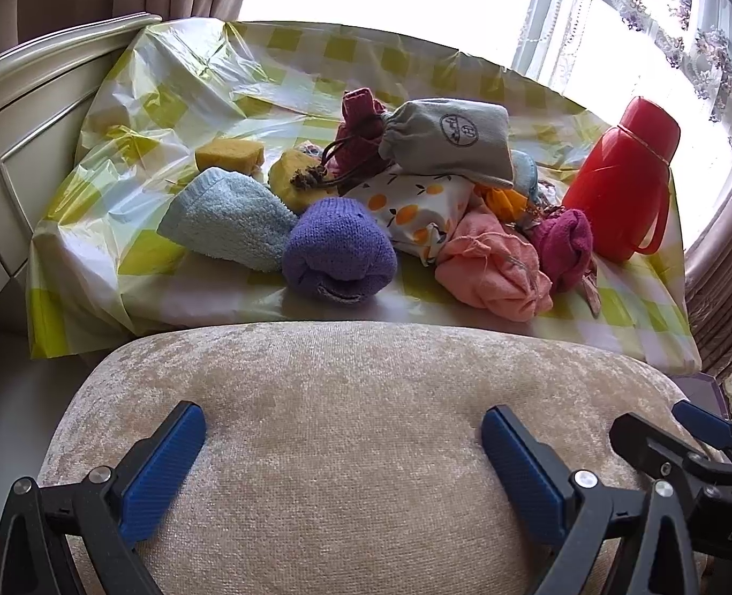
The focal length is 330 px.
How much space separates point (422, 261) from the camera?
9.76 inches

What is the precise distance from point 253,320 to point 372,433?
0.398 ft

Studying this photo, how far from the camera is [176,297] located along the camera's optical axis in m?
0.197

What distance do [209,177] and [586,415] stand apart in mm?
259

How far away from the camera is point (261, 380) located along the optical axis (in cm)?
12.3

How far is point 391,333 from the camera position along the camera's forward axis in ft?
0.500

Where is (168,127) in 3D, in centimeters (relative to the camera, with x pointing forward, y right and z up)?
(31.4, -23.8, 21.4)

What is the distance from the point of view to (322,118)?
18.52 inches

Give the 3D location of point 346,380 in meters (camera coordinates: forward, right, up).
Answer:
(0.126, -0.008, -0.032)

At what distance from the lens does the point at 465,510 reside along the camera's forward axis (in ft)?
0.275

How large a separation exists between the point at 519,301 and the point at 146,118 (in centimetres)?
42.3

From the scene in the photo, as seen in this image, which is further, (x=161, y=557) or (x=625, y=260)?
(x=625, y=260)

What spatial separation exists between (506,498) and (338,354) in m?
0.088

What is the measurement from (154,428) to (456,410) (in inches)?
4.62

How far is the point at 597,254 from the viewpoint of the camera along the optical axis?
14.36 inches

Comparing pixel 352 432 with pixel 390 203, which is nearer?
pixel 352 432

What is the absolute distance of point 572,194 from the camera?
38.4cm

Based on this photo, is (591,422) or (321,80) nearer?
(591,422)

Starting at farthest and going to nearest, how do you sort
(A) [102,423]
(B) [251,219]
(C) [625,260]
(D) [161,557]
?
1. (C) [625,260]
2. (B) [251,219]
3. (A) [102,423]
4. (D) [161,557]

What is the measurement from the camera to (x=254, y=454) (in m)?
0.098

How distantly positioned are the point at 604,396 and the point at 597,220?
32.5cm

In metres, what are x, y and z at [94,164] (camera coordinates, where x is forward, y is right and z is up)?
(0.201, -0.237, 0.122)

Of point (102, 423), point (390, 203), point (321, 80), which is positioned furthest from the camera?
point (321, 80)
